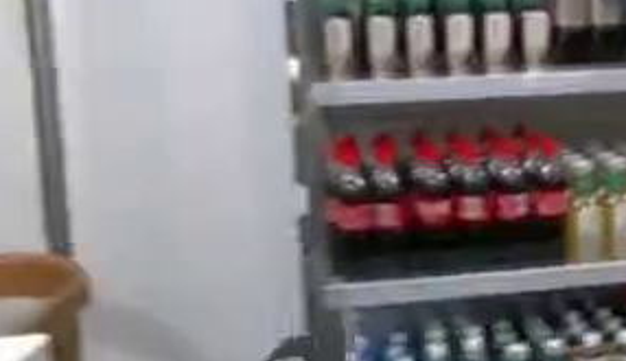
The actual distance between the spot at pixel (143, 25) and the spot at pixel (84, 320) is close to 0.74 m.
The actual distance between the spot at pixel (530, 169) and the spot at pixel (79, 3) is close to 1.16 m.
The actual distance between the spot at pixel (500, 348) and the spot at pixel (603, 112) is close to 0.62 m.
The scene depth at the spot at pixel (143, 25) is 1.83 m.
The depth of the spot at pixel (84, 320) is 1.92 m.
From the lens, the spot at pixel (79, 3) is about 1.84 m away.
Looking through the camera, the spot at pixel (603, 112) is about 1.59 m away.
The camera is separated from the spot at pixel (530, 169) by 1.28 m.
